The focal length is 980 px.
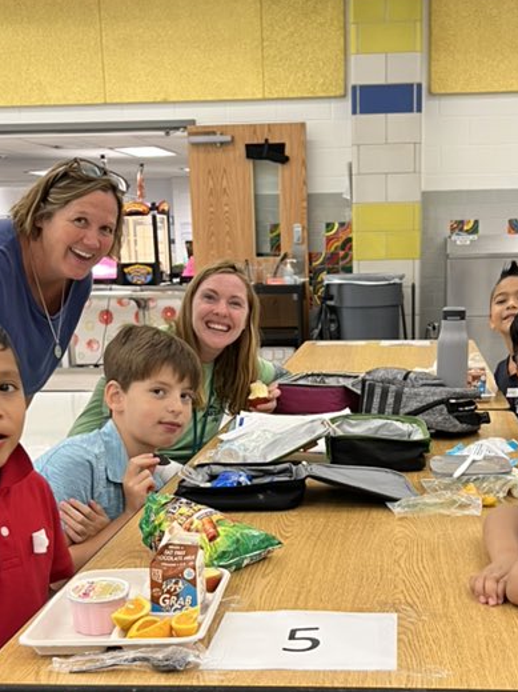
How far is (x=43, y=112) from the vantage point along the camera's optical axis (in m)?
8.10

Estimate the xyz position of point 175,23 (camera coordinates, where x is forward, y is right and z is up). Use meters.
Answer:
(7.74, -0.61, 2.36)

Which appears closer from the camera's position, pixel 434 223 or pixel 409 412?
pixel 409 412

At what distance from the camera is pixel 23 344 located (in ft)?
8.17

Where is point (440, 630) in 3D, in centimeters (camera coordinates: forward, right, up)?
(135, 26, -40)

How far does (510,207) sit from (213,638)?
6.47 m

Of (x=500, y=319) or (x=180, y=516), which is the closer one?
(x=180, y=516)

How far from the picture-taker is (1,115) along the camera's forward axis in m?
8.16

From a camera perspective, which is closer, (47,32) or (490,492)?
(490,492)

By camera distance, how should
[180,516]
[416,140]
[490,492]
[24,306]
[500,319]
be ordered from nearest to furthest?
[180,516] → [490,492] → [24,306] → [500,319] → [416,140]

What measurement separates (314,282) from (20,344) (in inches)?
209

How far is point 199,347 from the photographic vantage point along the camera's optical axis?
114 inches

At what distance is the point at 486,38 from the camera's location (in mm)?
7275

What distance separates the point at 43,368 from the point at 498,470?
48.5 inches

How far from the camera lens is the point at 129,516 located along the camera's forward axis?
203 centimetres

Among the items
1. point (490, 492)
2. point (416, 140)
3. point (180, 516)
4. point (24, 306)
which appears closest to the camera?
point (180, 516)

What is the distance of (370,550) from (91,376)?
685 centimetres

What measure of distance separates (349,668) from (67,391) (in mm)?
7118

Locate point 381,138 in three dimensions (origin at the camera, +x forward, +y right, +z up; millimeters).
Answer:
(7372, 901, 1494)

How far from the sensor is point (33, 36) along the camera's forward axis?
7.94m

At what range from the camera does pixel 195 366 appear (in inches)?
92.9

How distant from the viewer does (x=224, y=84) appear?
773cm

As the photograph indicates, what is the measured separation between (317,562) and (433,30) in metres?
6.37
